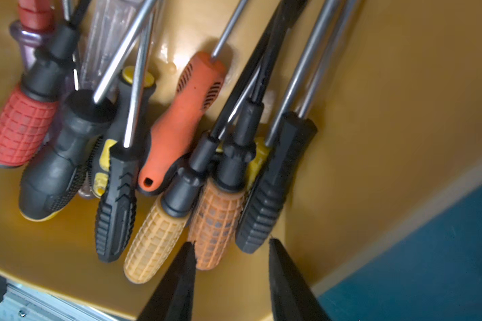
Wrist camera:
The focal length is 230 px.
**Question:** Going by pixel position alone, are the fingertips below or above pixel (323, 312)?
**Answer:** Above.

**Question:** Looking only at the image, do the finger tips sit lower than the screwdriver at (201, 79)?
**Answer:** Yes.

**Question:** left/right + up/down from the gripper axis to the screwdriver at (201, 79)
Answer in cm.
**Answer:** Left 1 cm, up 6 cm.

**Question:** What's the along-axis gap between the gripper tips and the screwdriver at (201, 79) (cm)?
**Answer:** Roughly 4 cm.

